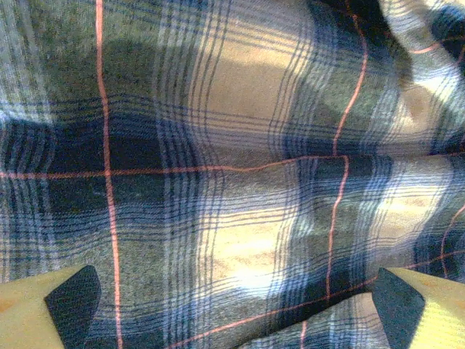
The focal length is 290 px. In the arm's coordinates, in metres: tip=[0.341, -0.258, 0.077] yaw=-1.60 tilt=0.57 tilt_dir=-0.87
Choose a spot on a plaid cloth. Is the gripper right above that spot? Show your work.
Plaid cloth: pixel (236, 155)
Spot straight below the gripper: (192, 221)
Gap right in the picture ≈ 0.025 m
Gap up in the picture ≈ 0.032 m
Picture right, in the arm's axes = (cos(yaw), sin(yaw)) = (cos(-1.60), sin(-1.60)) = (-0.029, -1.000)
Picture up, in the arm's axes = (-sin(yaw), cos(yaw)) = (1.000, -0.029)
Move = gap right · picture right + gap up · picture up = 0.025 · (-0.029, -1.000) + 0.032 · (1.000, -0.029) = (0.031, -0.026) m
Target = tip + move = (0.341, -0.258) + (0.031, -0.026) = (0.372, -0.284) m
Distance to move = √(0.031² + (-0.026)²) = 0.040 m
Lined up (within 0.02 m)? 0.040 ≥ 0.02, so no
